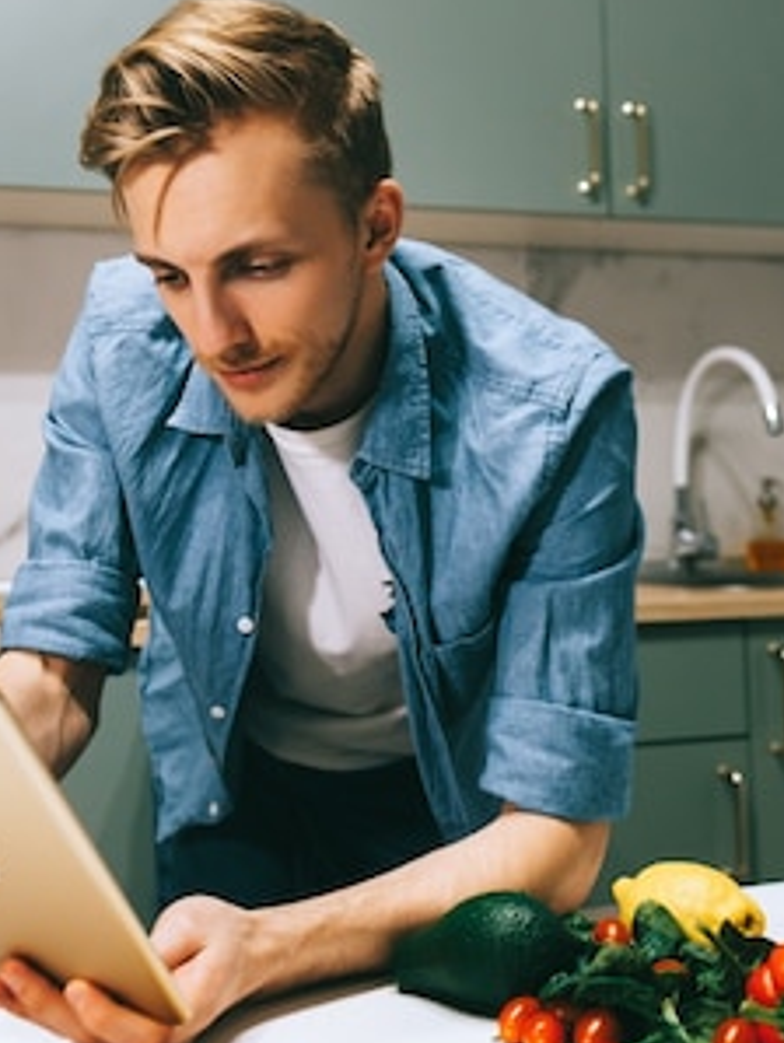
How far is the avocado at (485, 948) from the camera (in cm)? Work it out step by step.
Edge pixels: (411, 996), (566, 917)
Real size ≈ 10.0 cm
Size in pixels = √((566 − 411)² + (996 − 917)²) = 174 px
Focal length ≈ 1520 px
Depth = focal length × real size / size in pixels = 1520 × 10.0 / 174 = 87.4 cm
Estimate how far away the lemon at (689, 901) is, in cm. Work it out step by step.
Edge pixels: (611, 886), (766, 918)
Real size ≈ 9.5 cm
Size in pixels = √((766 − 611)² + (918 − 886)²) = 158 px
Depth = focal length × real size / size in pixels = 1520 × 9.5 / 158 = 91.4 cm
